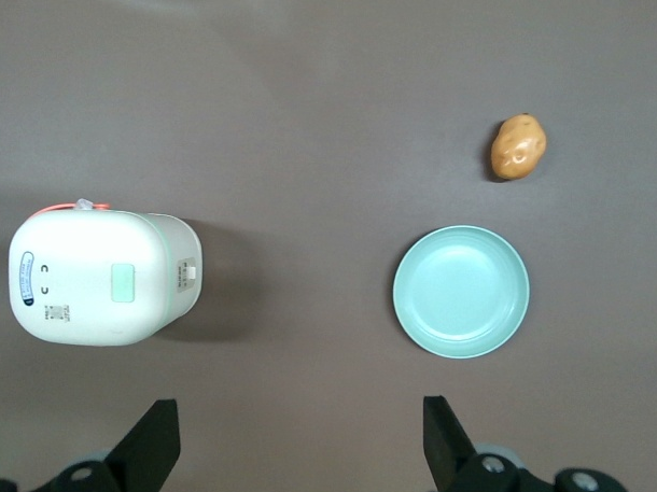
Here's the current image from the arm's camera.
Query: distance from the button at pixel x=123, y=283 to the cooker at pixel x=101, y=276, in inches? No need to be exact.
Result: About 1 inch
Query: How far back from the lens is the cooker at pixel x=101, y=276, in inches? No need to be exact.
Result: About 19 inches
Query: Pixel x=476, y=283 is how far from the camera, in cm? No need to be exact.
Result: About 62 centimetres
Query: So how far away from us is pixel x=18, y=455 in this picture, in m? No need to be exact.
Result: About 0.69 metres
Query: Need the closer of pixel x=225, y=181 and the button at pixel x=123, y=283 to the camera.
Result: The button at pixel x=123, y=283
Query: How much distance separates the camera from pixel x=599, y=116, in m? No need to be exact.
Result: About 0.61 metres
